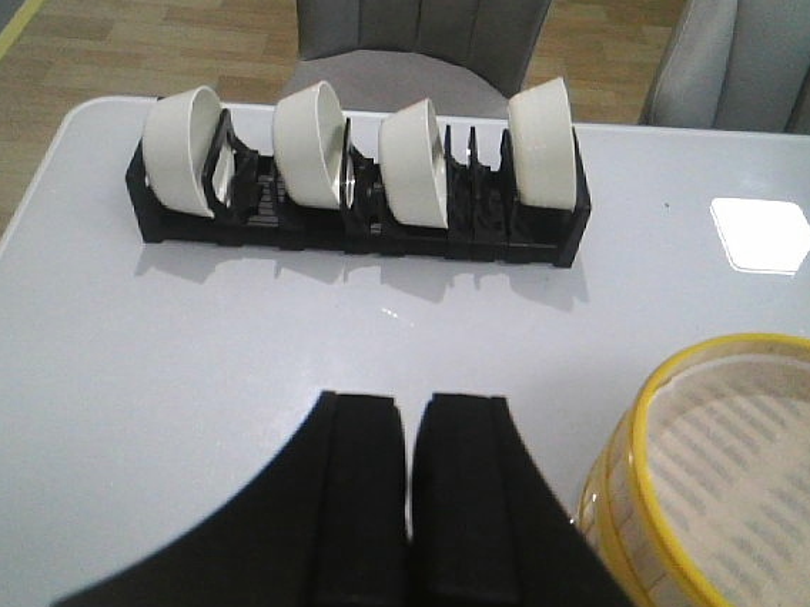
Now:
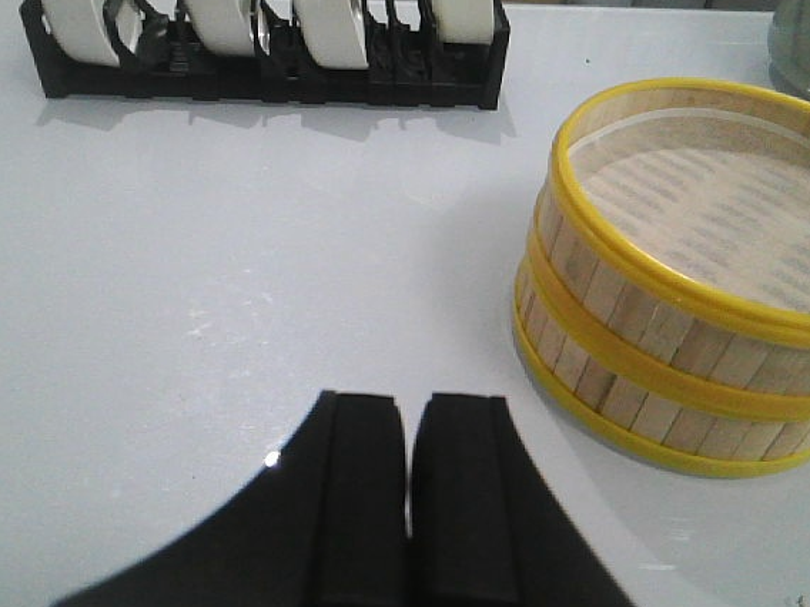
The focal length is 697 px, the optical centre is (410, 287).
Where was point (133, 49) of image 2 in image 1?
[224, 196]
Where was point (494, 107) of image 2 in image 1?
[568, 265]
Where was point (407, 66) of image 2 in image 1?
[485, 217]
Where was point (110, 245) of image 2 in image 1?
[201, 428]
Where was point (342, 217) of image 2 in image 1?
[415, 399]
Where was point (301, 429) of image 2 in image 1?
on the gripper
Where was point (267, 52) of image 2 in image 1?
[351, 202]
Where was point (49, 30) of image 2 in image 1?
[149, 185]
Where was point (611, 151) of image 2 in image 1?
[687, 396]
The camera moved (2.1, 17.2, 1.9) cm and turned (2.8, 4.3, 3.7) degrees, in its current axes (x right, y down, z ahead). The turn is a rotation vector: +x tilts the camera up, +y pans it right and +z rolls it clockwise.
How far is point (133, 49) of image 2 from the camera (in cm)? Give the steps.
In image 1: (224, 196)
Lens distortion: small
Without the rotation = (224, 196) rotated by (-2.8, -4.3, -3.7) degrees = (163, 243)
Disparity in y = 243 - 49 = 194 px
Pixels from centre = 243 - 287 = -44 px
Depth = (focal length · move down - pixels from centre · move ahead) / disparity = (697 · 17.2 - (-44) · 1.9) / 194 = (11988.4 - (-83.6)) / 194 = 12072 / 194 = 62.2 cm
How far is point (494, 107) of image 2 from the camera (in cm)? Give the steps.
In image 1: (568, 265)
Lens distortion: small
Without the rotation = (568, 265) rotated by (-2.8, -4.3, -3.7) degrees = (513, 291)
Disparity in y = 291 - 107 = 184 px
Pixels from centre = 291 - 287 = 4 px
Depth = (focal length · move down - pixels from centre · move ahead) / disparity = (697 · 17.2 - 4 · 1.9) / 184 = (11988.4 - 7.6) / 184 = 11980.8 / 184 = 65.1 cm
